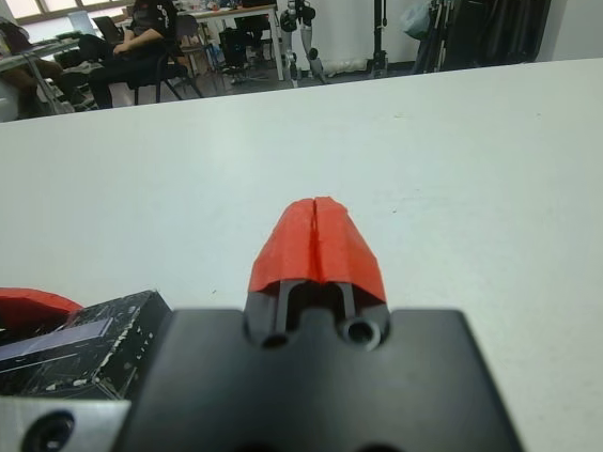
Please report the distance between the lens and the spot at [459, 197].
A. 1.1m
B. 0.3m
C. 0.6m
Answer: B. 0.3m
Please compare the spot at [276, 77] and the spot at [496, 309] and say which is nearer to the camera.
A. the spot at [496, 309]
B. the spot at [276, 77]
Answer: A. the spot at [496, 309]
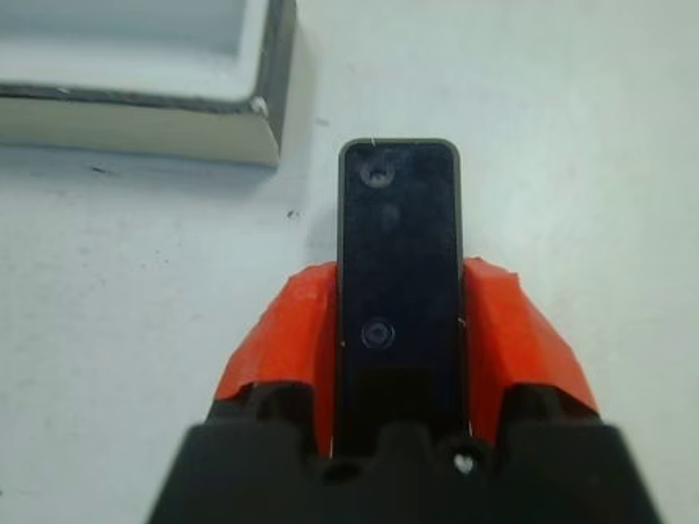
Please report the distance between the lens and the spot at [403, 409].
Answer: 0.1m
